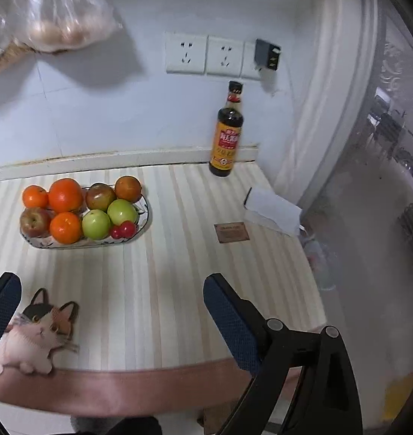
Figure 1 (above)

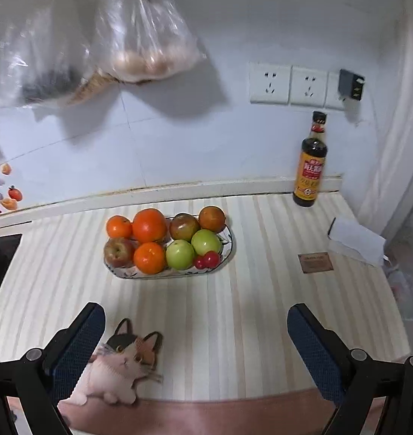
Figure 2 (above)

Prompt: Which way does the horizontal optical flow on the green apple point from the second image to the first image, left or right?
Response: Left.

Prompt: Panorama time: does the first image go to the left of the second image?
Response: No.

